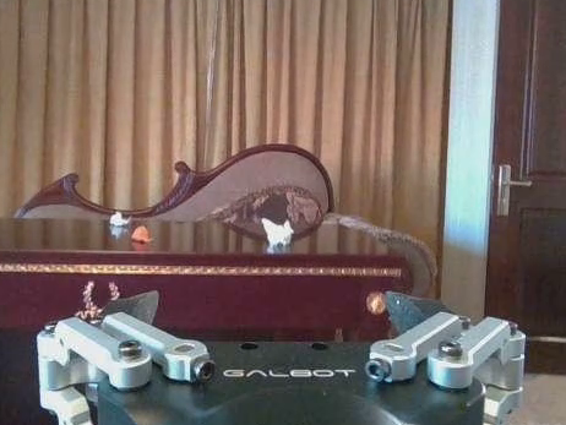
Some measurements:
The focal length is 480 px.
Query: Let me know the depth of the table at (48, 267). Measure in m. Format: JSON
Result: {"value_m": 0.874}
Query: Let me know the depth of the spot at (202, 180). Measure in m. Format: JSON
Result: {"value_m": 2.506}
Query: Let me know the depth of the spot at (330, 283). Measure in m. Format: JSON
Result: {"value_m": 0.960}
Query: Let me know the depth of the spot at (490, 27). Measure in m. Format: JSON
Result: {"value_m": 2.405}
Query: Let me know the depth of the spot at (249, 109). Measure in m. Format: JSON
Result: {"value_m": 3.049}
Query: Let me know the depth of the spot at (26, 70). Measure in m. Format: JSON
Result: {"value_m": 2.764}
